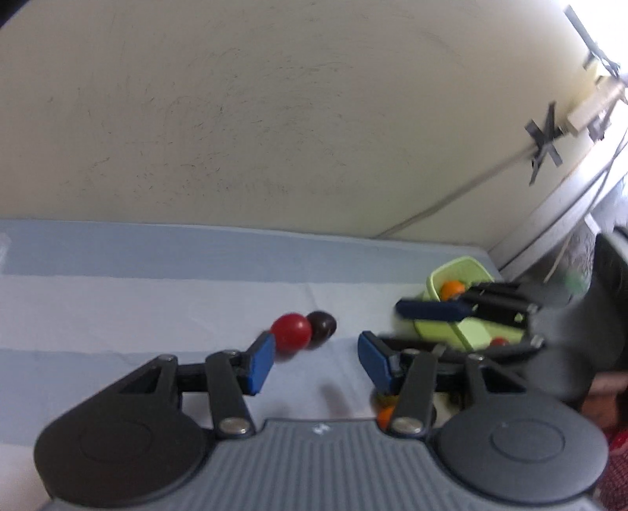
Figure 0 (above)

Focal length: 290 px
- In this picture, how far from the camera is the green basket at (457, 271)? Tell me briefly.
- 0.366 m.
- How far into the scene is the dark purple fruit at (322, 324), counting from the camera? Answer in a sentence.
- The camera is 0.233 m from the dark purple fruit at (322, 324).
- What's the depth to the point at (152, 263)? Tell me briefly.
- Estimated at 0.213 m.
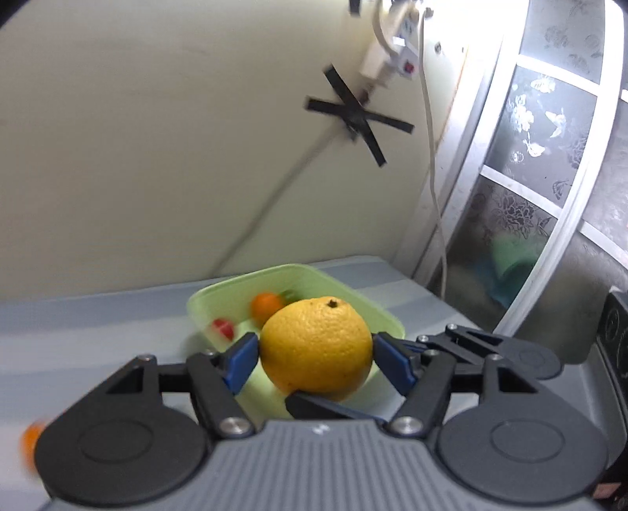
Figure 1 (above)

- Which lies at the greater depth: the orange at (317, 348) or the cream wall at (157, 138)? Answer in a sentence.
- The cream wall is more distant.
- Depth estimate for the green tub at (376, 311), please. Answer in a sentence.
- It's about 0.321 m away.
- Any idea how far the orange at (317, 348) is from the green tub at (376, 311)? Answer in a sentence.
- It's about 0.205 m.
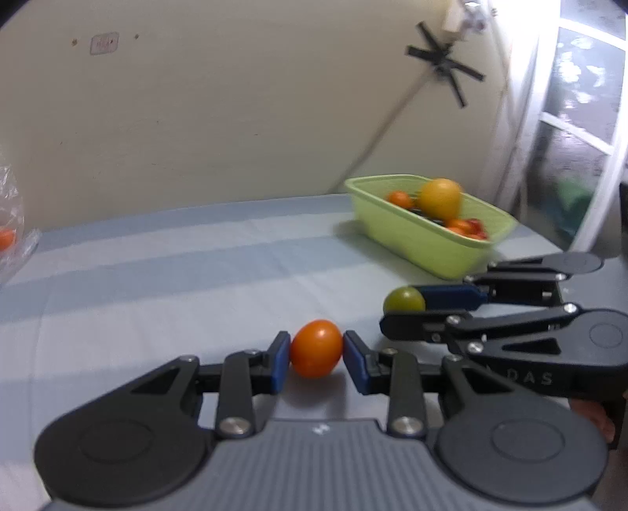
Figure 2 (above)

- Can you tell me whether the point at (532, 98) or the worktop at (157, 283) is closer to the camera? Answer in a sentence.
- The worktop at (157, 283) is closer.
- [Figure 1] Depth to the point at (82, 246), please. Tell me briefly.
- 0.253 m or so.
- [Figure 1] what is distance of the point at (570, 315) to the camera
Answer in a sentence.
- I'd estimate 0.406 m.
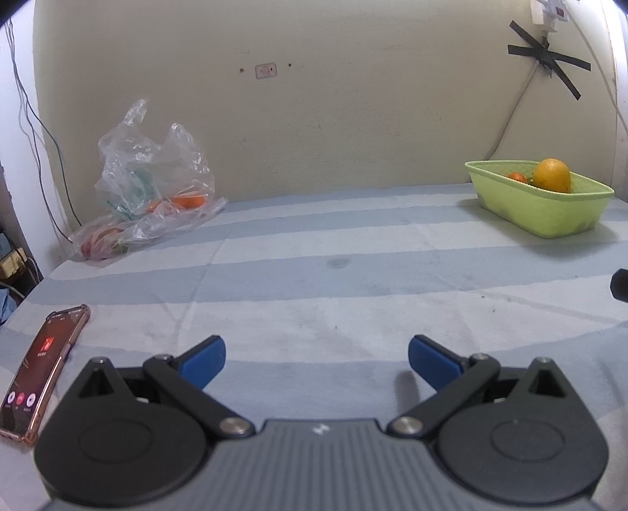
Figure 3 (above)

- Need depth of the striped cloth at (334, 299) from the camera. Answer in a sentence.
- It's 0.213 m away.
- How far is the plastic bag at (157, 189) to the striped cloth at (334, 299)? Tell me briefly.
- roughly 0.381 m
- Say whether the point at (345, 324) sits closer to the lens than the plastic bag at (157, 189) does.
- yes
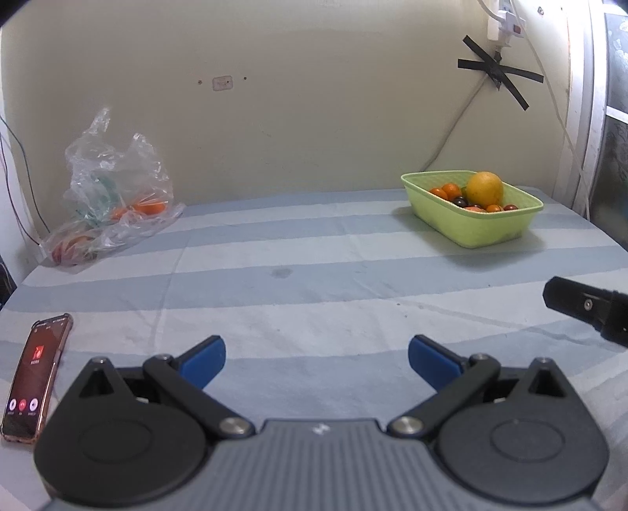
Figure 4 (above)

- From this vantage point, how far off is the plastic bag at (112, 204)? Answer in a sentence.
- It's about 0.406 m away.
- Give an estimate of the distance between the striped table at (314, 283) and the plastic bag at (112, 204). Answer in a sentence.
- I get 0.397 m.
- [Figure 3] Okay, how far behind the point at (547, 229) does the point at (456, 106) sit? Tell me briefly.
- Around 0.154 m, I think.
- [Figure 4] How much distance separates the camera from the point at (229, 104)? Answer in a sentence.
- That's 0.416 m.
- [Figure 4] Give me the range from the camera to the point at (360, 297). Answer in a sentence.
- It's about 0.270 m away.
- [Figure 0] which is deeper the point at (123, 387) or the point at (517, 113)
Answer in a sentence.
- It's the point at (517, 113).
